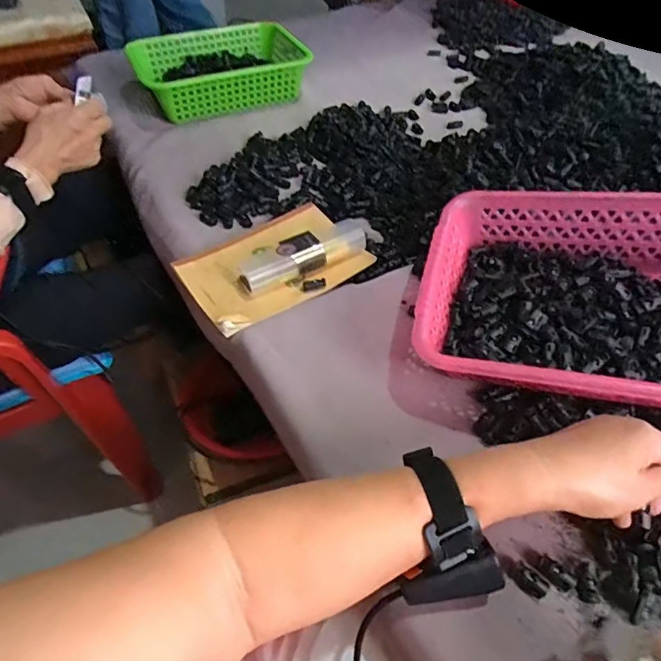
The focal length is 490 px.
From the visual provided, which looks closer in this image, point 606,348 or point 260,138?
point 606,348

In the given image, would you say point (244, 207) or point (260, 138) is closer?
point (244, 207)

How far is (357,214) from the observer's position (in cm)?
68.1

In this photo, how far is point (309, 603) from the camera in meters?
0.299

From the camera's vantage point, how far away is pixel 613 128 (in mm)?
636

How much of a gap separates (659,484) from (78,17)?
1.604 meters

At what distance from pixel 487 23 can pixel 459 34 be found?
0.075 metres

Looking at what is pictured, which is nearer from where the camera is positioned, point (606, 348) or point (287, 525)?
point (287, 525)

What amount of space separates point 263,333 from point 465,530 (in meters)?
0.295

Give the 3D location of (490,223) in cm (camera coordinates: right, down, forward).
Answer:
(17.5, -11.6, 53.9)

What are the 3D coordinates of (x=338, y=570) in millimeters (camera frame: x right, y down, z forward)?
(5, 147, 301)

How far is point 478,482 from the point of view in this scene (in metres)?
0.316

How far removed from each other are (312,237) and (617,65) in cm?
69.1

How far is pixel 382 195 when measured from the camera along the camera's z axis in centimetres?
68.1

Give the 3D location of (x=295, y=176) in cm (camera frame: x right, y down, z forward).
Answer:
(-5.4, -23.6, 75.4)

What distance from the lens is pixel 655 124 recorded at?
0.605 m

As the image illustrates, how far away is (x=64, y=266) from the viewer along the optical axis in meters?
0.873

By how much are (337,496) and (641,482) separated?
0.203 meters

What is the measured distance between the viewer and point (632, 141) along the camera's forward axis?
0.602 m

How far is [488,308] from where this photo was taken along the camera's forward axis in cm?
47.7

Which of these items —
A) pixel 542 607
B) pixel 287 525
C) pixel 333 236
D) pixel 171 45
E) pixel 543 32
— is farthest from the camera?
pixel 543 32

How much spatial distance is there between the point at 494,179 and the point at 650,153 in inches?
6.76

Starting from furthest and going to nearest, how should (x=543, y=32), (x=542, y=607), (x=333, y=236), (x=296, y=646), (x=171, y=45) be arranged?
(x=543, y=32) > (x=171, y=45) > (x=333, y=236) > (x=296, y=646) > (x=542, y=607)
